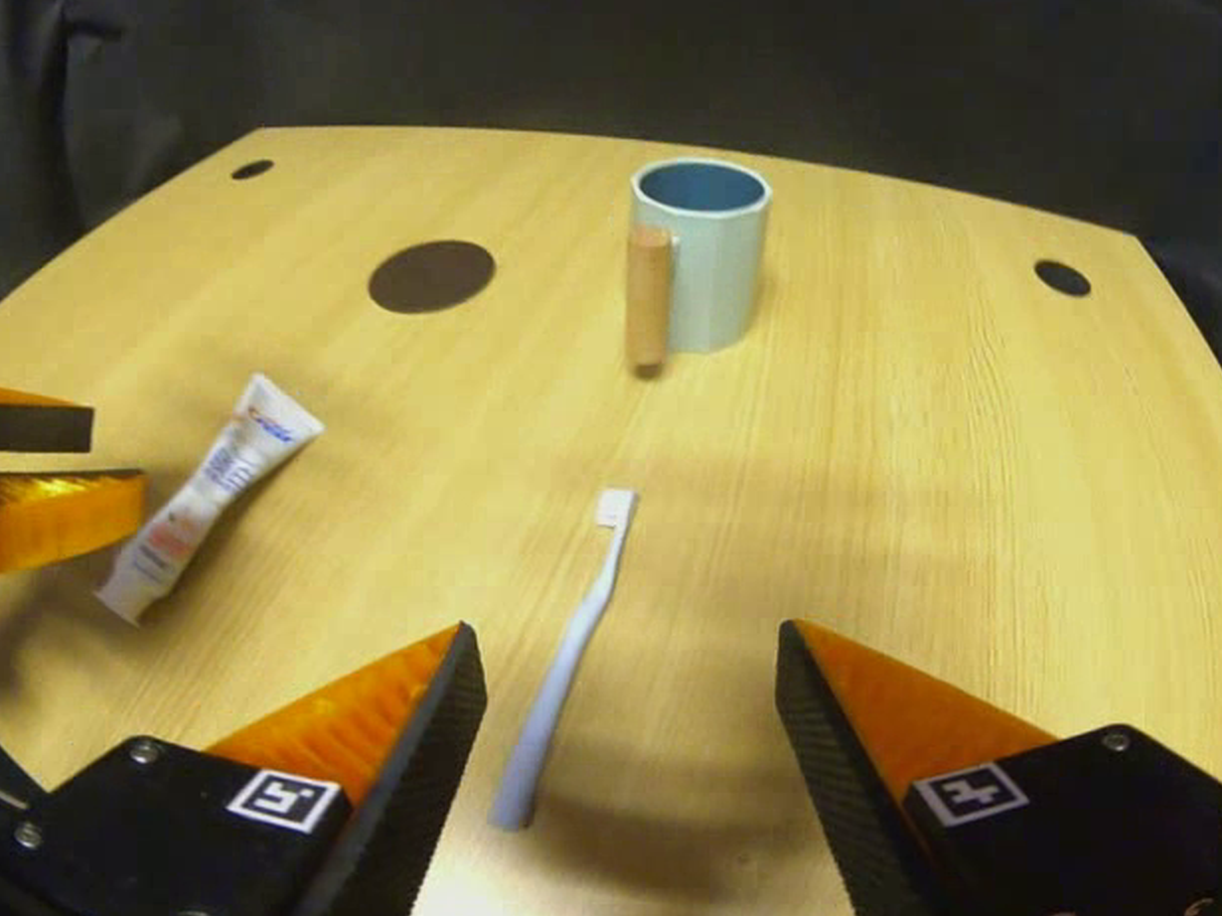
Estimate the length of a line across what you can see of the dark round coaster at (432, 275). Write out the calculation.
True size ≈ 9.3 cm
Edge pixels: (370, 292), (494, 261)
Size in the image = √((494 - 370)² + (292 - 261)²) = 128 px
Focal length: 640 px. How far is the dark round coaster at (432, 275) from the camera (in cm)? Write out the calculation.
Depth = focal length × true size / size in the image = 640 × 9.3 / 128 = 46.5 cm
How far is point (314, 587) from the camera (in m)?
0.248
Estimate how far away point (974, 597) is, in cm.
23.6
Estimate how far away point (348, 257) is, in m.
0.465
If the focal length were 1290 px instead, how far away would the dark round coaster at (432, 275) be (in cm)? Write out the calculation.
Depth = focal length × true size / size in the image = 1290 × 9.3 / 128 = 93.7 cm
